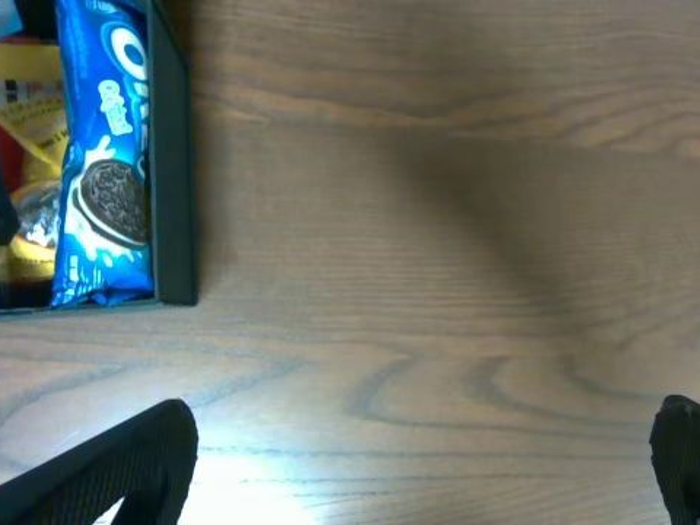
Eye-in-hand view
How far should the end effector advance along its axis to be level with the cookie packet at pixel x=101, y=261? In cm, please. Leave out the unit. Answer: 13.7
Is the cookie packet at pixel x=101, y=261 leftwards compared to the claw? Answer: Yes.
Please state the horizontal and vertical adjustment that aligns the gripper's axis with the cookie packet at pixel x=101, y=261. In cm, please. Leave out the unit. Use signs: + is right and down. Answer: [-15.8, 2.6]
